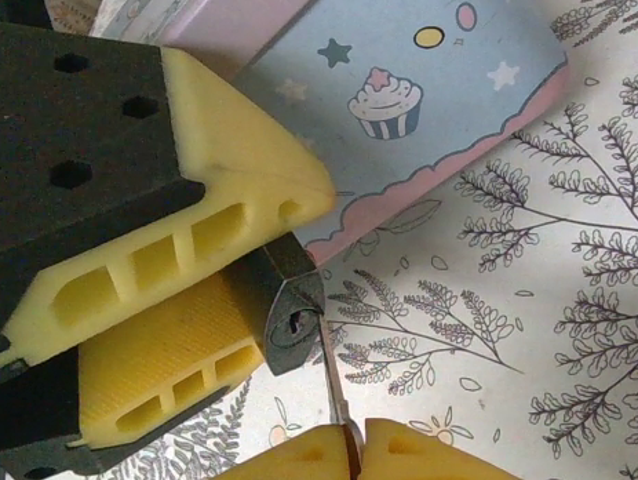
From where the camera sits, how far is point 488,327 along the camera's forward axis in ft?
0.457

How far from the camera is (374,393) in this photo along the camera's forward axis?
6.28 inches

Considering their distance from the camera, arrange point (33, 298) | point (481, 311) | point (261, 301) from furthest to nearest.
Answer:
point (481, 311) → point (261, 301) → point (33, 298)

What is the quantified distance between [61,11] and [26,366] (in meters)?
0.750

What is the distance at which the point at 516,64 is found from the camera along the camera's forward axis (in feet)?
0.392

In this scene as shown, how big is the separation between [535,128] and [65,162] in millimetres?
122

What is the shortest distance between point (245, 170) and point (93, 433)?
0.063m

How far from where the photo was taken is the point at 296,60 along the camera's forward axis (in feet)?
0.372

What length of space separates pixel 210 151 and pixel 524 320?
0.297 feet

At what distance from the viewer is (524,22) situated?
115 millimetres

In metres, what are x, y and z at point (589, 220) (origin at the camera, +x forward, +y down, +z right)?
(0.129, -0.005, 0.067)

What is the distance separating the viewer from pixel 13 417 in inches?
4.14

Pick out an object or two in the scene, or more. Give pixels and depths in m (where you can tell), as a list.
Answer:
- small dark padlock [287,313]: 0.102 m
- key [335,397]

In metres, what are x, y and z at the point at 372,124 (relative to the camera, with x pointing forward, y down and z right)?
(0.128, -0.027, 0.013)

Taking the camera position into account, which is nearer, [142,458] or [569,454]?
[569,454]

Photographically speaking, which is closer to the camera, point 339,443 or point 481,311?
point 339,443

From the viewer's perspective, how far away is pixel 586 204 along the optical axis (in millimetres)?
131

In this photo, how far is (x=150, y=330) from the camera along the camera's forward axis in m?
0.117
